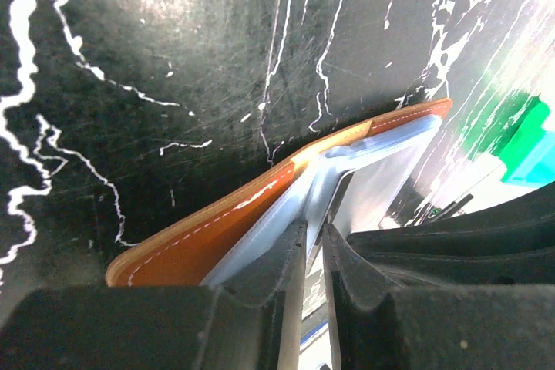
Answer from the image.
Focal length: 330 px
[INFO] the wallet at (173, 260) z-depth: 4 inches
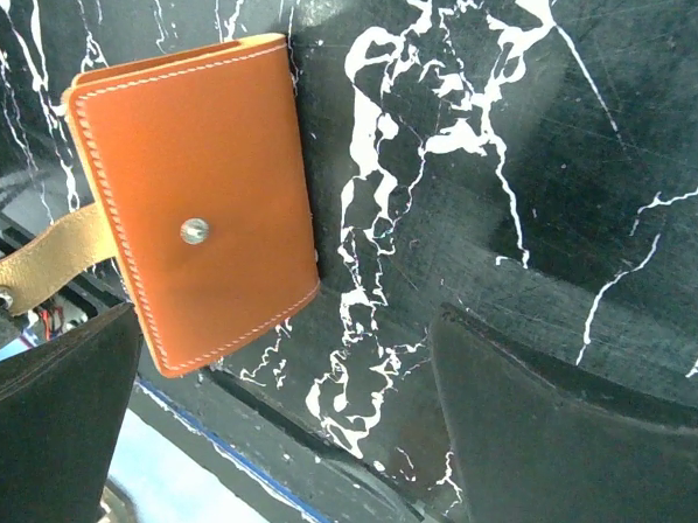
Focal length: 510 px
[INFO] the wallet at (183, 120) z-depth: 6 inches
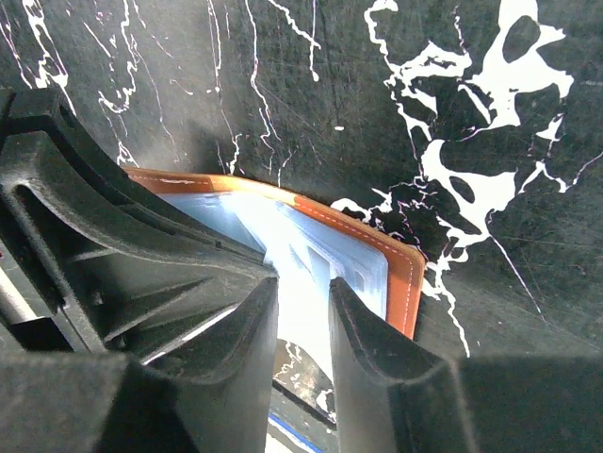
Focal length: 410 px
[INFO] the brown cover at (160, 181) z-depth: 7 inches
